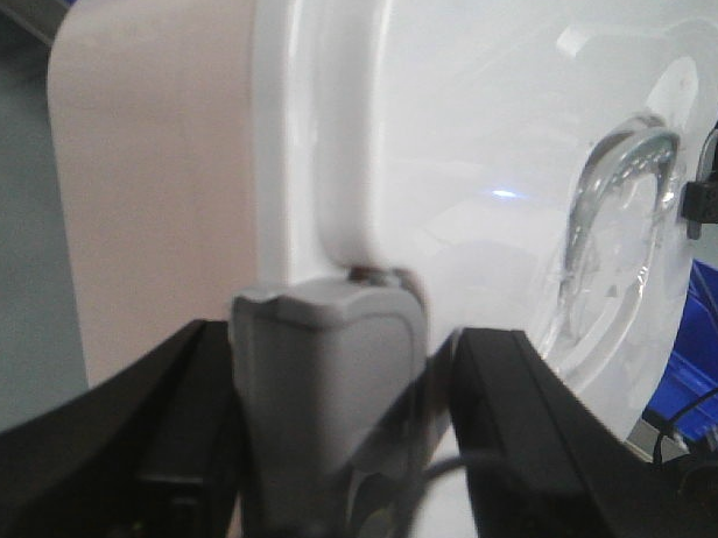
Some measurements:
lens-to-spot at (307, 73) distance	90 millimetres
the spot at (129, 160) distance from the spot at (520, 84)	84 millimetres
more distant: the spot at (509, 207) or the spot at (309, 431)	the spot at (509, 207)
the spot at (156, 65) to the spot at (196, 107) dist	12 millimetres
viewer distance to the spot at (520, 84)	125 millimetres
